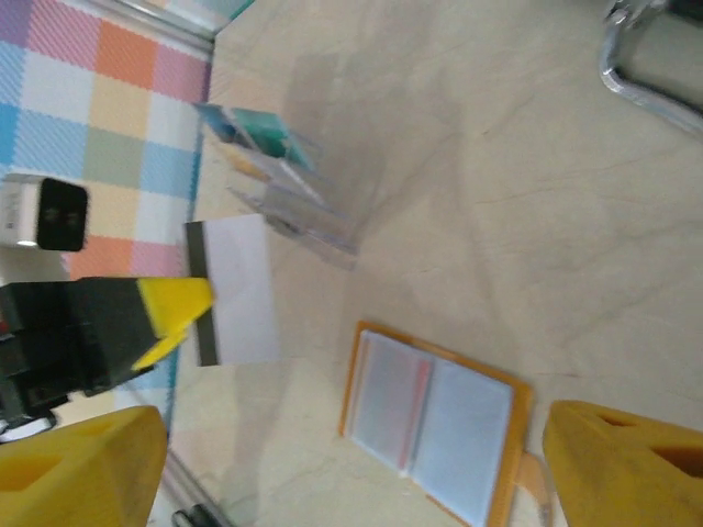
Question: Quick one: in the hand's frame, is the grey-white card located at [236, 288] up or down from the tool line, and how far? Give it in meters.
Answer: 0.050 m down

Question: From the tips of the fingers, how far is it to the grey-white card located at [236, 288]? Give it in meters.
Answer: 0.171 m

